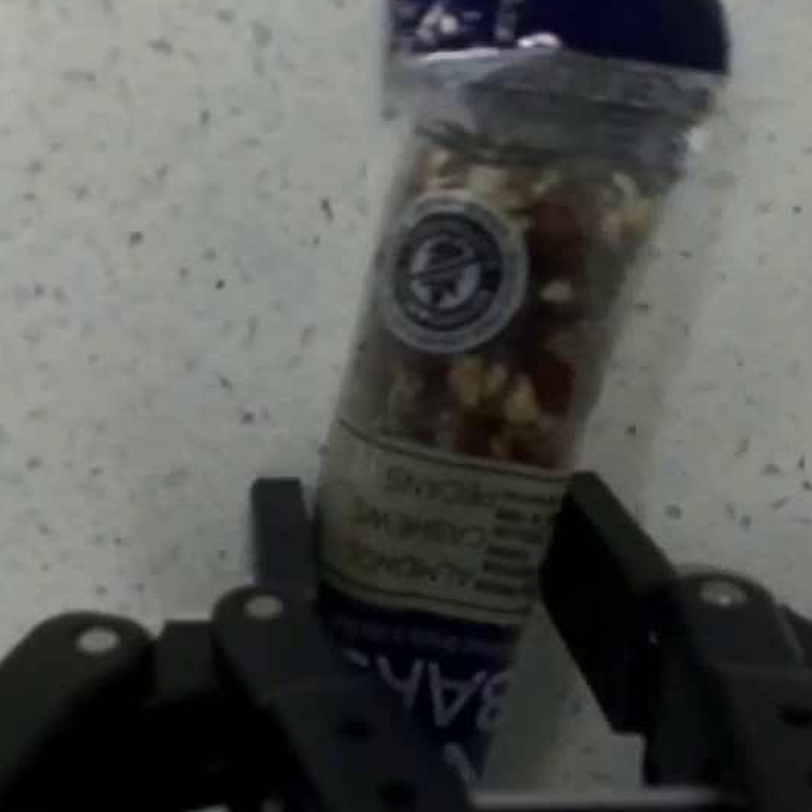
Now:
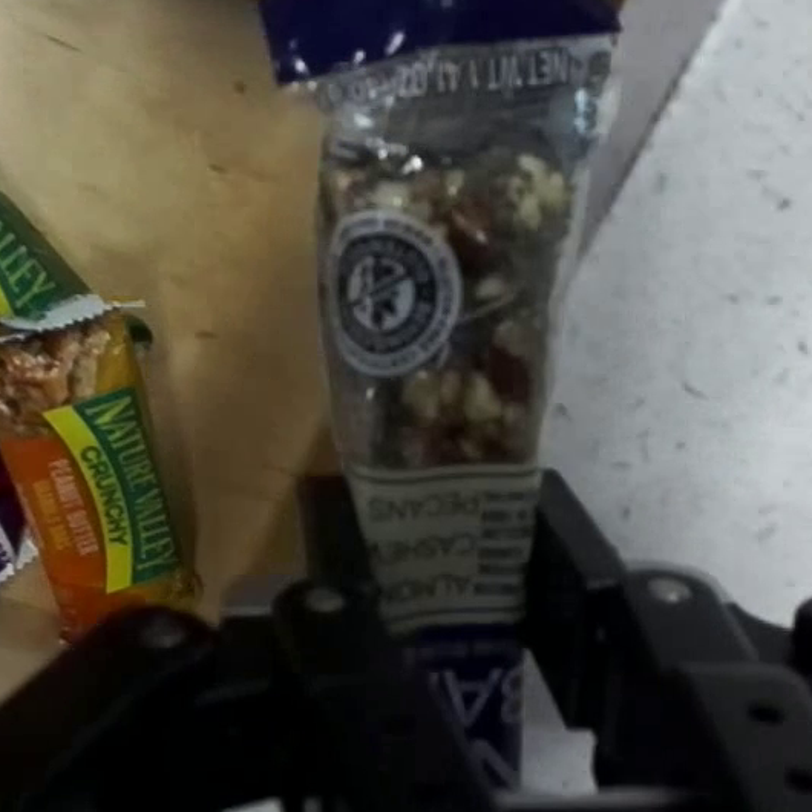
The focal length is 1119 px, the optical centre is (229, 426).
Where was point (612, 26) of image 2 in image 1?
moved
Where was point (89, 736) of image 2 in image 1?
on the gripper
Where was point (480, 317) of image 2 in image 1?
moved
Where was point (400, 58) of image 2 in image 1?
moved
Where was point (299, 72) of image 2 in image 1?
moved
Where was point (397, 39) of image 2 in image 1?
moved
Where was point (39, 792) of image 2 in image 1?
on the gripper
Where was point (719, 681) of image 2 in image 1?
on the gripper
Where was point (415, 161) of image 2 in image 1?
moved
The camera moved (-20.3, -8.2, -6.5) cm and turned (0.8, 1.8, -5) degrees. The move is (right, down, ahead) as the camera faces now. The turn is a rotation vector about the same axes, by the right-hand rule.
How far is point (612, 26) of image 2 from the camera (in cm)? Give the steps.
Match in image 1: it moved, so can't triangulate
Depth ≈ 12.9 cm
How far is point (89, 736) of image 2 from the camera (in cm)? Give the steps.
Match in image 1: it moves with the camera, so can't triangulate
Depth ≈ 10.4 cm
